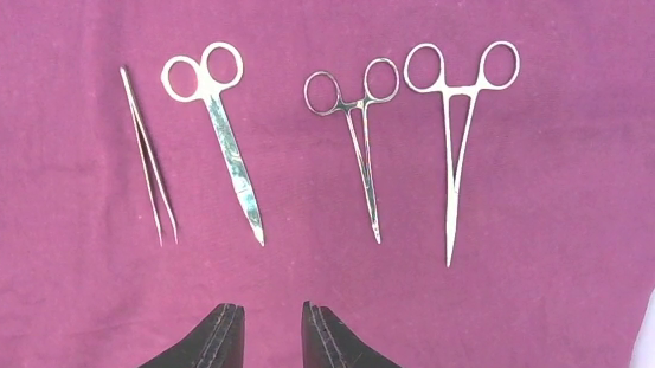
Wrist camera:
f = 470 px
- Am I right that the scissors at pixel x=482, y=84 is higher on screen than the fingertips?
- Yes
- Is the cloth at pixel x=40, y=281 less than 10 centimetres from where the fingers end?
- No
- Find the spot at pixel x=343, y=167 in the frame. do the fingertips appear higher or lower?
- Lower
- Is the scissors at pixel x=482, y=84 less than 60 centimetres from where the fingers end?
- Yes
